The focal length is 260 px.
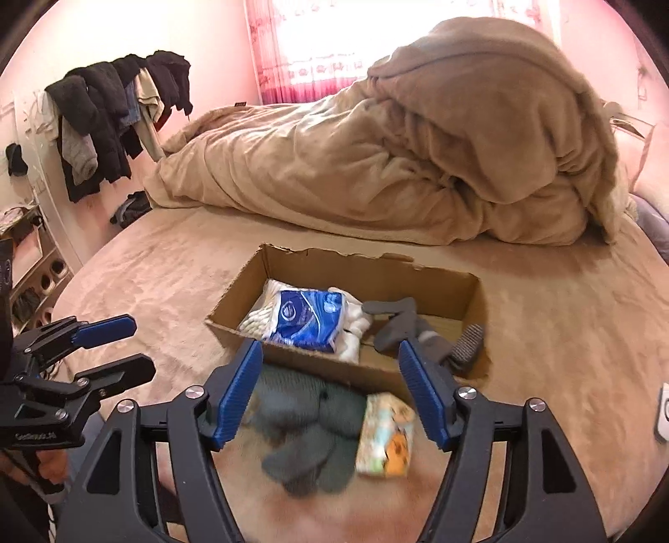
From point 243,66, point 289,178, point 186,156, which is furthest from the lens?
point 243,66

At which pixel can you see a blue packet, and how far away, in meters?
(307, 320), 0.227 meters

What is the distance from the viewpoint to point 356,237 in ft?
1.405

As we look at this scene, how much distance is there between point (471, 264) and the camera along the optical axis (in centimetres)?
34.8

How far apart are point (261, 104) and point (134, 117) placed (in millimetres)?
1876

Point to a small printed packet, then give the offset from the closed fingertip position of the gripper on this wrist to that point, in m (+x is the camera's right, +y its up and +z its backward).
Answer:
(387,439), offset (0.039, -0.080, -0.022)

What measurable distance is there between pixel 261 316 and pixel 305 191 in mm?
249

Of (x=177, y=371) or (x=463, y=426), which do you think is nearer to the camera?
(x=463, y=426)

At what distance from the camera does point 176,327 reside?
0.980 ft

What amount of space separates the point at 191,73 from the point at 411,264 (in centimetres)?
255.0

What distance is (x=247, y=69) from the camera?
2.112 meters

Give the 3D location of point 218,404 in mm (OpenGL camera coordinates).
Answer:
(-36, -42, -70)

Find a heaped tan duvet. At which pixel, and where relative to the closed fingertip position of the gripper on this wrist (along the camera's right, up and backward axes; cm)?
(418, 146), offset (14.3, 24.4, -23.7)

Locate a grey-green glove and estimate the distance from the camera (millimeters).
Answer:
[310, 439], 171 millimeters

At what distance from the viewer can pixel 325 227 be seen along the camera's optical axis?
44.1cm

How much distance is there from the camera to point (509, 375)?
0.682 feet

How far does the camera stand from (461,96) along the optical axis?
22.2 cm

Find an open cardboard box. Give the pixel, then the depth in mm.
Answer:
(293,267), 306 mm

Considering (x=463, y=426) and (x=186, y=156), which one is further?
(x=186, y=156)

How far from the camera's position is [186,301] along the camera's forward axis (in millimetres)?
339

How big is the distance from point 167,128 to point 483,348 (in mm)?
2195

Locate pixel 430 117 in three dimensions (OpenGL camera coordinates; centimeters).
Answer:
(13.8, 21.6, -28.8)
